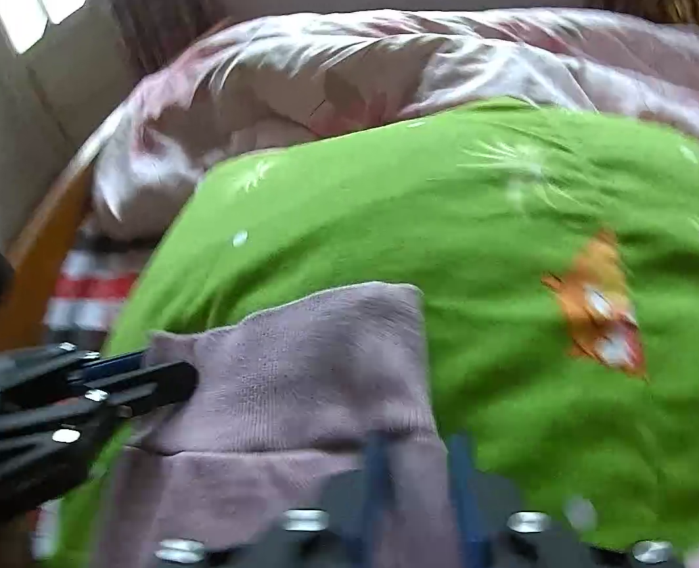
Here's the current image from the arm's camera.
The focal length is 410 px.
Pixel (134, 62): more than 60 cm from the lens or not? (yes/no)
yes
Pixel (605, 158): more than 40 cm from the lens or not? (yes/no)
no
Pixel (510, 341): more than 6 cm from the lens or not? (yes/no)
yes
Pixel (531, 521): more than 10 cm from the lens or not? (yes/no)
no
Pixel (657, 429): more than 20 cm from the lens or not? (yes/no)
no
